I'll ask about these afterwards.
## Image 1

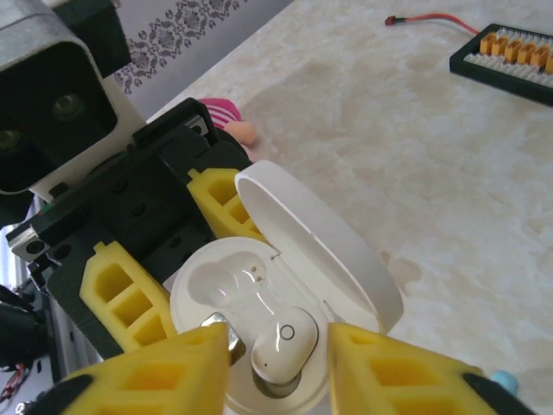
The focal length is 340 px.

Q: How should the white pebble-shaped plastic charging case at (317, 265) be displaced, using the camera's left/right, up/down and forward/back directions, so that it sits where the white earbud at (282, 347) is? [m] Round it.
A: left 0.01 meters / down 0.02 meters / back 0.01 meters
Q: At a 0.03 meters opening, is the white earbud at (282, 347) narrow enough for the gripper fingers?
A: yes
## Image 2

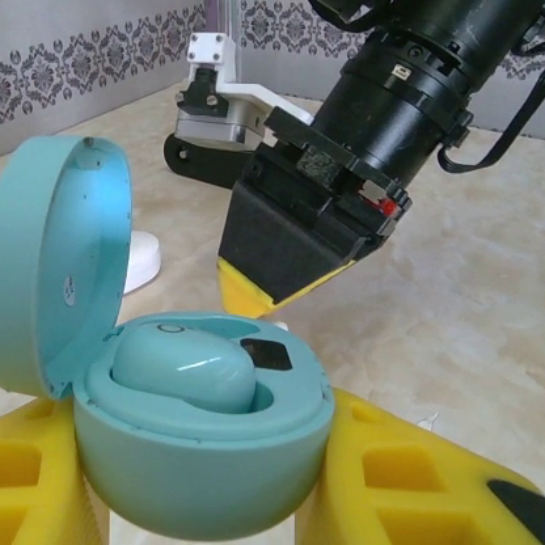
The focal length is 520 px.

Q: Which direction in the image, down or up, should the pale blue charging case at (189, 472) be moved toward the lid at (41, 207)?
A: up
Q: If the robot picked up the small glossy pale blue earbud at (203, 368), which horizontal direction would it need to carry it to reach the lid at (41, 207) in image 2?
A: left
